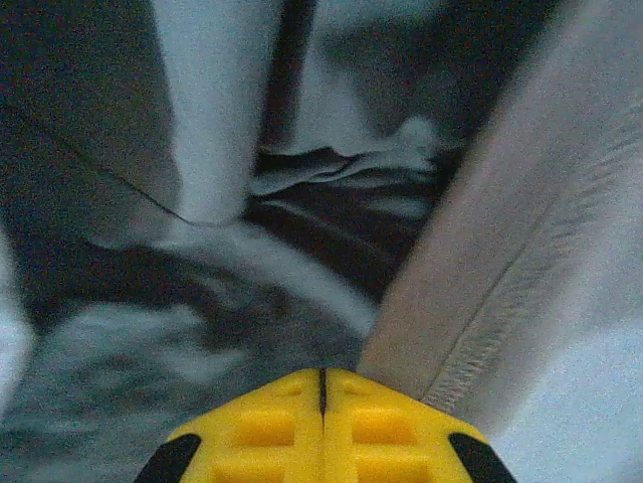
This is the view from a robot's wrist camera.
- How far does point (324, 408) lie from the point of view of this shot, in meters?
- From the lens, point (324, 408) is about 0.072 meters away.
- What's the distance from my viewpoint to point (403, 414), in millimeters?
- The camera sees point (403, 414) at a depth of 70 millimeters.
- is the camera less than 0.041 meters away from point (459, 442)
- No.
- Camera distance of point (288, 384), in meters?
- Seen from the camera, point (288, 384) lies at a depth of 0.083 meters.
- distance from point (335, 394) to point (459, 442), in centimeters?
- Point (459, 442) lies at a distance from point (335, 394) of about 2.5 centimeters.
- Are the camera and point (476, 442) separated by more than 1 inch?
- Yes.
